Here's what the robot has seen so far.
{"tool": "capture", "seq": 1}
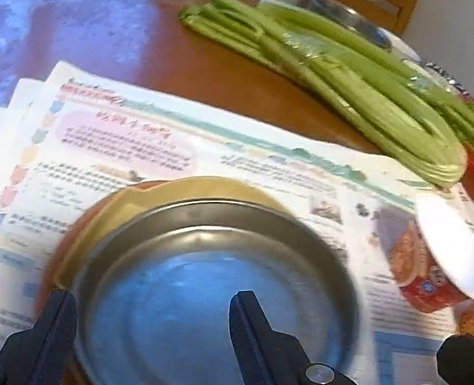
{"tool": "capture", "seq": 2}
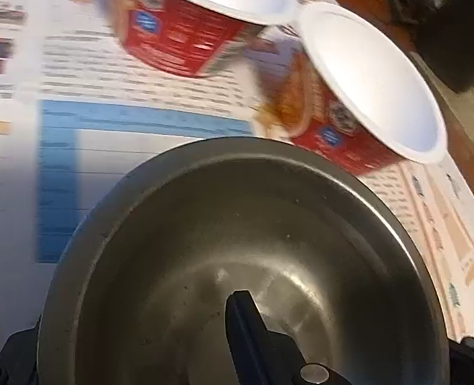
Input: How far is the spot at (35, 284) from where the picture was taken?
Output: Around 0.115m.
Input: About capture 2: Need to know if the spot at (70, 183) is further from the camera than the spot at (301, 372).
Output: Yes.
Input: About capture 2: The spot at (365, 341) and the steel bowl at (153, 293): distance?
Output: Around 0.087m.
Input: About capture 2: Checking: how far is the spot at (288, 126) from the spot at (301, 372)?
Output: Around 0.151m.
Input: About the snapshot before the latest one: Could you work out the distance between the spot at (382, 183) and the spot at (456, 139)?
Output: Around 0.140m.
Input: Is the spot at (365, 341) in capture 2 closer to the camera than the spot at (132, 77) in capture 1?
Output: Yes.
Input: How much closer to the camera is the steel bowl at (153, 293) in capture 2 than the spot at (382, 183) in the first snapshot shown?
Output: 0.285m.
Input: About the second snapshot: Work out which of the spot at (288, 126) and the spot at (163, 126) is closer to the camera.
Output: The spot at (163, 126).
